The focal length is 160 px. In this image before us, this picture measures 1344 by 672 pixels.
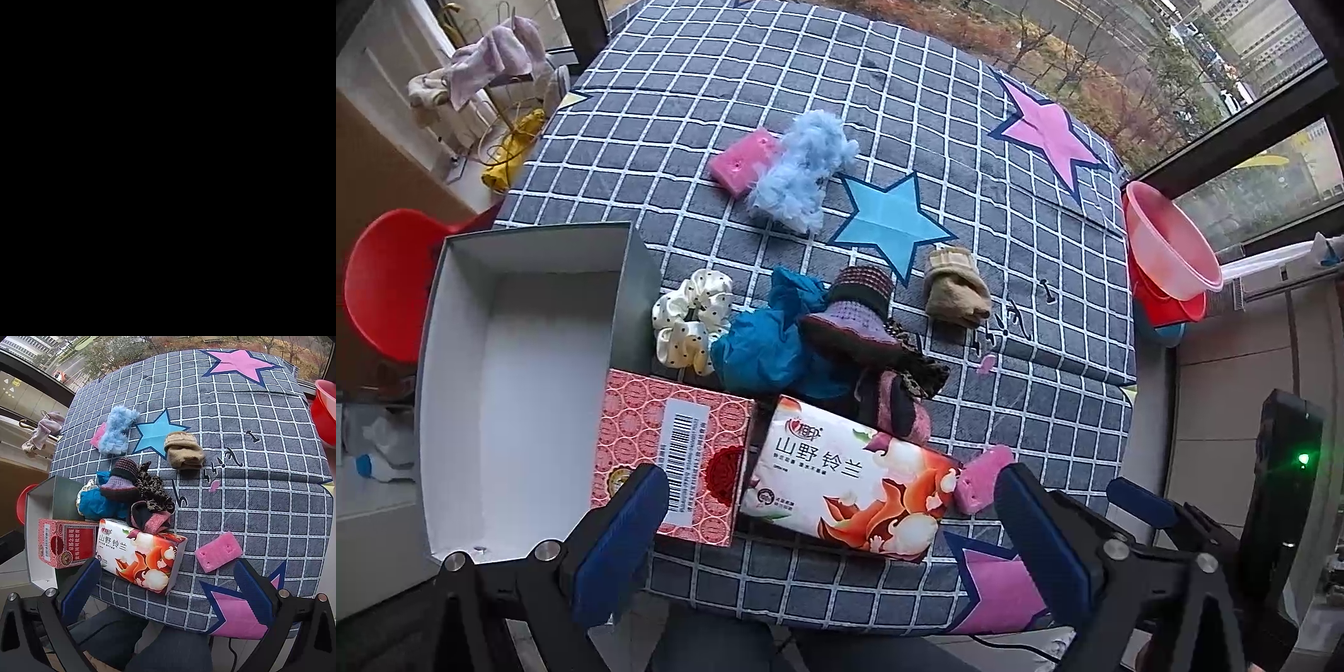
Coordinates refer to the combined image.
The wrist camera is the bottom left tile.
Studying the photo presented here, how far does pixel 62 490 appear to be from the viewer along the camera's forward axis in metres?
0.314

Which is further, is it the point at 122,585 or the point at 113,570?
the point at 122,585

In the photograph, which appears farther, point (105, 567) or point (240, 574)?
point (105, 567)

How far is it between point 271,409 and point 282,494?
0.623 feet

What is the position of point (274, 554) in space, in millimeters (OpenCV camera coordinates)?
(184, 83, 221)

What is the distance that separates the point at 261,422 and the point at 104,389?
50.8 cm

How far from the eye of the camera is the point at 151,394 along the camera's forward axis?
13.88 inches

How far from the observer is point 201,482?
0.923 feet

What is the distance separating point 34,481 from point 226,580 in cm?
124.2

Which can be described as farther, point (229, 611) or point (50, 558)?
point (229, 611)

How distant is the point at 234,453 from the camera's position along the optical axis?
10.46 inches

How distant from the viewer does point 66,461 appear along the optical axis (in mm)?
436

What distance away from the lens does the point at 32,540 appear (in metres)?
0.355

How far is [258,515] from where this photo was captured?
241mm

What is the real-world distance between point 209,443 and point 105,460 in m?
0.249

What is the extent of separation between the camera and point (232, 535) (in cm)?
23.7

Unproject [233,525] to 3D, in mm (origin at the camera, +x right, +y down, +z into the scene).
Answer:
(112, 35, 254)
